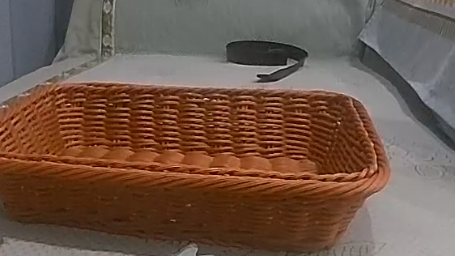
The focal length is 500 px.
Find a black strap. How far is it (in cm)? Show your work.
Pixel: (257, 53)
Opposite edges: (227, 61), (305, 61)
Apparent size = 305 - 227 = 78 px
Actual size ≈ 17.5 cm
Depth = focal length * actual size / apparent size = 500 * 17.5 / 78 = 112.2 cm
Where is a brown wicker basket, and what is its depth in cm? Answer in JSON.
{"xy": [193, 185], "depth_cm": 27.5}
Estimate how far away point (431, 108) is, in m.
0.63
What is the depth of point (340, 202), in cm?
28.3
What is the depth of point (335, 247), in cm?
32.6
